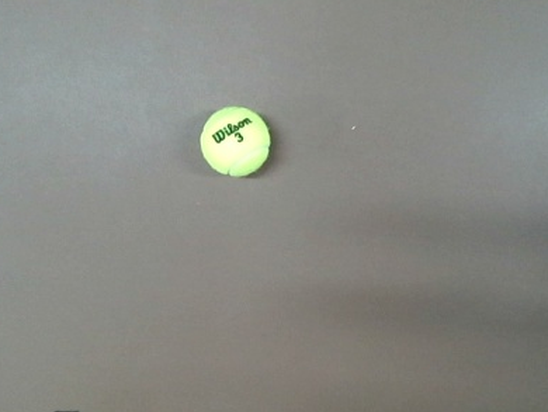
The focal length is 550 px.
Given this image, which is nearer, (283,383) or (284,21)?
(284,21)

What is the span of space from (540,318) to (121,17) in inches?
21.84

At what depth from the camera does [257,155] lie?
53.4 cm

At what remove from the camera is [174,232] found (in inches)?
23.44

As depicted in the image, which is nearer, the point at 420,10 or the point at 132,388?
the point at 420,10

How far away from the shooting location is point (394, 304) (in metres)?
0.597

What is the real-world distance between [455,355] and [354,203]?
0.681ft

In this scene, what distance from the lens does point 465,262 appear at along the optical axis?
591mm

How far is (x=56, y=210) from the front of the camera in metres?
0.596

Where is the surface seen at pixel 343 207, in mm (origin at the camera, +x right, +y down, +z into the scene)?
(75, 2, 588)

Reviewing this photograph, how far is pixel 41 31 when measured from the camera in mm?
578

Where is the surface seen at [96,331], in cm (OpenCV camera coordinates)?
(-20.1, 14.2, 60.9)

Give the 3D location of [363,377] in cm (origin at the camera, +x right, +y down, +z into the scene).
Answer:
(10.1, 19.5, 60.6)

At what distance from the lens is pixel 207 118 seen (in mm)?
582

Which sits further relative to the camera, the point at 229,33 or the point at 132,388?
the point at 132,388

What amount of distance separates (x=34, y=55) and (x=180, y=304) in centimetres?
30.6

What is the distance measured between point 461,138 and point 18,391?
1.880 ft

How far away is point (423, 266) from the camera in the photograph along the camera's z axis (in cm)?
59.2

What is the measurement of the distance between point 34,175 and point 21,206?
0.037 meters

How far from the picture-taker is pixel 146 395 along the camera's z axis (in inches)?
24.22

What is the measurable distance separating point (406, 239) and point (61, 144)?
38.6 centimetres
